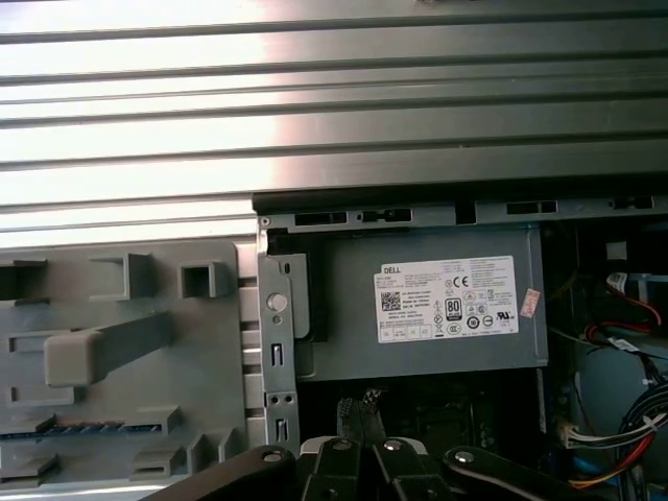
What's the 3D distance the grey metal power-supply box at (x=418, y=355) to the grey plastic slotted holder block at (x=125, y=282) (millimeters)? 243 millimeters
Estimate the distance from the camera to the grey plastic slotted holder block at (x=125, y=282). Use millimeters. 334 millimeters
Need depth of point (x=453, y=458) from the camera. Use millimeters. 104 millimeters
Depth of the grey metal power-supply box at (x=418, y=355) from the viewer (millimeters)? 223 millimeters
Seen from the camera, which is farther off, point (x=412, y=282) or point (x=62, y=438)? Point (x=62, y=438)
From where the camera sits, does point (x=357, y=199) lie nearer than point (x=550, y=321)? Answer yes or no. Yes
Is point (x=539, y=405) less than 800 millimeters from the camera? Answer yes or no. Yes
